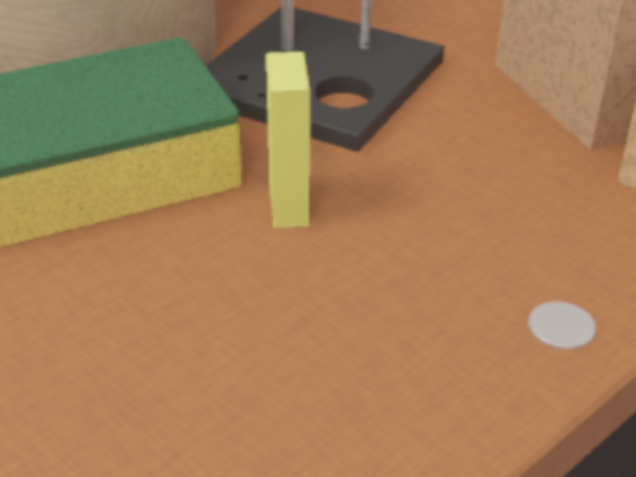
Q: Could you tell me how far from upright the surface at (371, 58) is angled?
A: 90°.
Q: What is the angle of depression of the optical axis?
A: 39°.
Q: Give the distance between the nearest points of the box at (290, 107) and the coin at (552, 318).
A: 10 cm.
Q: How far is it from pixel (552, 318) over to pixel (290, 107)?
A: 13 cm.
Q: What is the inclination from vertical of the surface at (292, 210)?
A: 0°.
